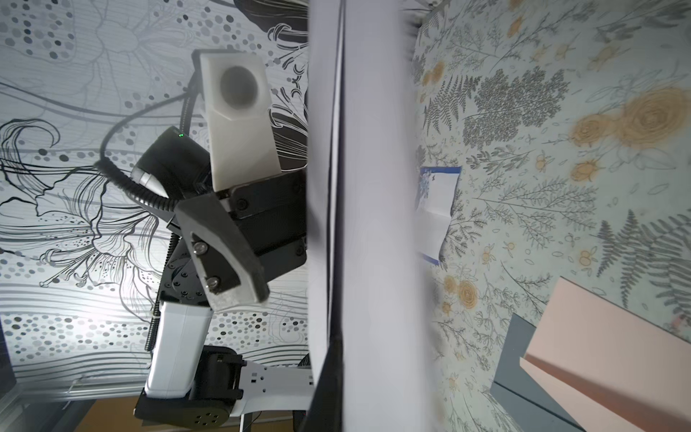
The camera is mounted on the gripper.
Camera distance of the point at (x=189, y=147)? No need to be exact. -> Approximately 0.21m.
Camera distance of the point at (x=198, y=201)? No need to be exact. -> It's about 0.14m away.
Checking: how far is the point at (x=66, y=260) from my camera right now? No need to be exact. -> It's roughly 0.60m from the lens.
